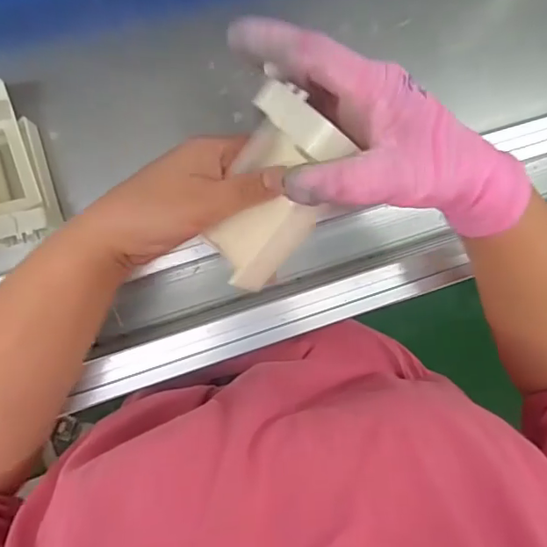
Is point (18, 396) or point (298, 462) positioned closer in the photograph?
point (298, 462)

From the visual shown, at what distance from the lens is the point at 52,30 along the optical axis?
517 mm

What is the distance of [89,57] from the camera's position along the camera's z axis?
0.52m

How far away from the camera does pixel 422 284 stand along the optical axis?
1.338 ft

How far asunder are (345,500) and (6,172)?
421mm

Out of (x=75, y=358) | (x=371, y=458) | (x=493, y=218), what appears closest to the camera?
(x=371, y=458)

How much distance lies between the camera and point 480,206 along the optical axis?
0.925 ft

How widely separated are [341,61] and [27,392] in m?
0.24

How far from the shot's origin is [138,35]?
0.53m

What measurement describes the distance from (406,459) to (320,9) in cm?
45.0

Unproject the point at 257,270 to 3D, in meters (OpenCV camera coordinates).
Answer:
(-0.007, -0.003, 0.294)

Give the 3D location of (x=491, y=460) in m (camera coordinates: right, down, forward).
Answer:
(0.098, 0.082, 0.237)

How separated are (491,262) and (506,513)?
0.16 m

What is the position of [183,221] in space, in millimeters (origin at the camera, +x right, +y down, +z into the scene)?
(-48, -30, 294)

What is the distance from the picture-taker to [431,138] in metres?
0.26

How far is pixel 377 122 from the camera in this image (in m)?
0.26

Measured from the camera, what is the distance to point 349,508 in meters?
0.23

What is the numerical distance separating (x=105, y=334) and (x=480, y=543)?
0.36m

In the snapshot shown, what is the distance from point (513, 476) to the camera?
23.2cm

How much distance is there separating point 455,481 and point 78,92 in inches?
19.05

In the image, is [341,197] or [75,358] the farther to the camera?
[75,358]

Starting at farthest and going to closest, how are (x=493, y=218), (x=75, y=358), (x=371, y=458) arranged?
(x=75, y=358), (x=493, y=218), (x=371, y=458)

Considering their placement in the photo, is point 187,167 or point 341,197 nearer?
point 341,197
